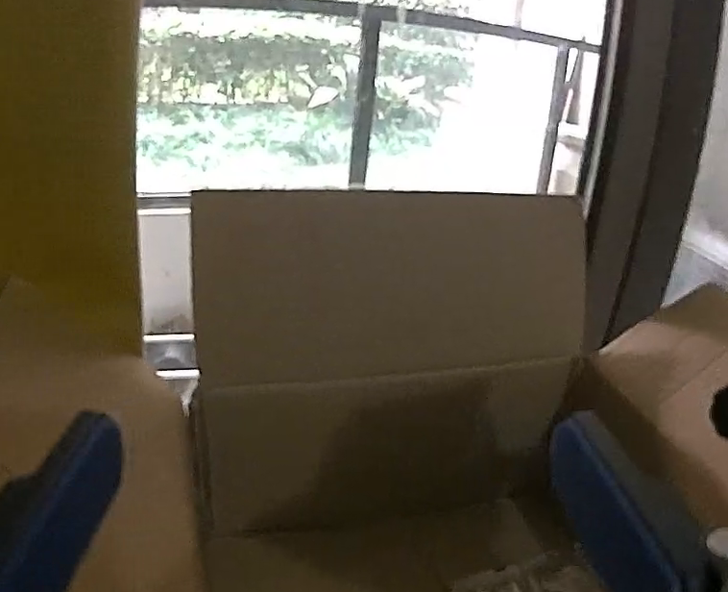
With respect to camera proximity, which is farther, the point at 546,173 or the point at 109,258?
the point at 546,173

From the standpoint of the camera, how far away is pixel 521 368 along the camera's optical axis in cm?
35.0

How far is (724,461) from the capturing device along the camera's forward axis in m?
0.279

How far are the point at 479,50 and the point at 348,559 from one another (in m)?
1.734

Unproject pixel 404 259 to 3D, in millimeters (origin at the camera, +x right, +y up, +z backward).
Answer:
(22, 20, -323)

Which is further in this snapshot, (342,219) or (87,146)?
(342,219)

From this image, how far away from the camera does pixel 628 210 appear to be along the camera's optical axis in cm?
40.9

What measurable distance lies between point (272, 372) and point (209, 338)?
1.47 inches

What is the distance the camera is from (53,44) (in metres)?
0.155

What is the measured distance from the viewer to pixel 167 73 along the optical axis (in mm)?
1457

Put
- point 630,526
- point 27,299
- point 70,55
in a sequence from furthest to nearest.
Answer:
point 27,299
point 70,55
point 630,526

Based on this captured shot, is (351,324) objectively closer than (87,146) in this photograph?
No

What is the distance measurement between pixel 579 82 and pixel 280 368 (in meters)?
1.981

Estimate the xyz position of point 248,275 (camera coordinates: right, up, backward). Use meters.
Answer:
(-0.059, 0.010, -0.298)

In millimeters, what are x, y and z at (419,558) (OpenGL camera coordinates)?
(37, -172, -359)

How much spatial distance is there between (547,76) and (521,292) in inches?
70.87

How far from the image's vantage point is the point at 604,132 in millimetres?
401

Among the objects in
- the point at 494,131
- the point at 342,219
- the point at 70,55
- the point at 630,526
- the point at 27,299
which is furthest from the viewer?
the point at 494,131

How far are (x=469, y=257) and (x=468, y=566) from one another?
202 mm

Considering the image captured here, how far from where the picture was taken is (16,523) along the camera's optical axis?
2.86 inches

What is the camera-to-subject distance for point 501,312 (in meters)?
0.343

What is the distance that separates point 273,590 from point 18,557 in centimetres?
29.2

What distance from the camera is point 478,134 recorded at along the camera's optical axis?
6.250ft
